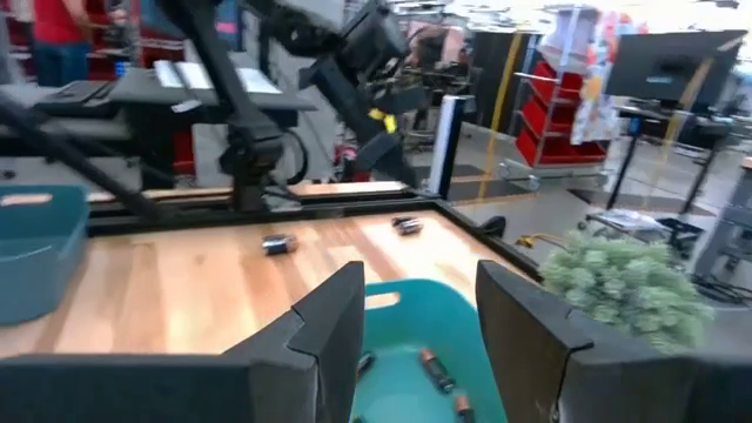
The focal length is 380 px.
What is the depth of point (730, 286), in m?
2.470
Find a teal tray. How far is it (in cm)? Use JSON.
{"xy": [429, 321], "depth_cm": 39.4}
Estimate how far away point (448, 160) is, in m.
2.748
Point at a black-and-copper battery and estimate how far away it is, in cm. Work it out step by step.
Position in the image: (280, 244)
Edge pixels: (262, 246), (297, 241)
Apparent size = sqrt((297 - 262)^2 + (246 - 241)^2) = 35 px
True size ≈ 5.1 cm
Depth = focal length * true size / apparent size = 380 * 5.1 / 35 = 55.4 cm
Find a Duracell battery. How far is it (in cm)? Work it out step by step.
Position in the image: (437, 371)
Edge pixels: (421, 350), (451, 391)
Apparent size = sqrt((451 - 421)^2 + (391 - 350)^2) = 51 px
True size ≈ 4.9 cm
Depth = focal length * true size / apparent size = 380 * 4.9 / 51 = 36.5 cm
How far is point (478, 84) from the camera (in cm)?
420.0
